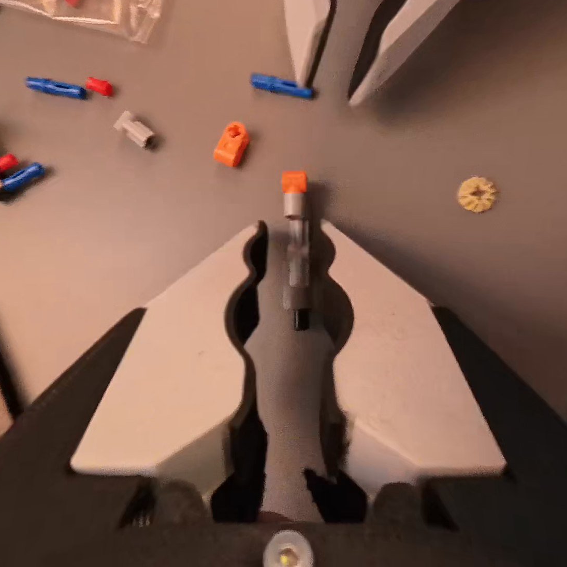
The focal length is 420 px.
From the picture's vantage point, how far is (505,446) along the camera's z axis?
66 mm

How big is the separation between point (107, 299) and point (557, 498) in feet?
0.501

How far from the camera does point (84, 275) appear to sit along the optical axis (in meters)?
0.166

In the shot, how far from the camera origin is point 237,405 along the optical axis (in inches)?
2.87

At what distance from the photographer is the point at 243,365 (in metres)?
0.080

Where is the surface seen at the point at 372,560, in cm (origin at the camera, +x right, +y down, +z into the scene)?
(1.1, 3.2, 5.0)

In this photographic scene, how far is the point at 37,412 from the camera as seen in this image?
0.073m

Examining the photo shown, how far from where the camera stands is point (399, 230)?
15.2 centimetres

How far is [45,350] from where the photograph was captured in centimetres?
16.7

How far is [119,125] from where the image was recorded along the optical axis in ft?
0.524

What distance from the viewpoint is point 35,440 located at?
0.224 ft

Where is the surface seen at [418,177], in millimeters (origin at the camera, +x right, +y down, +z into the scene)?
(50, -39, 152)

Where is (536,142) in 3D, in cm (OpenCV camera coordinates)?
(9.1, -5.1, 14.7)
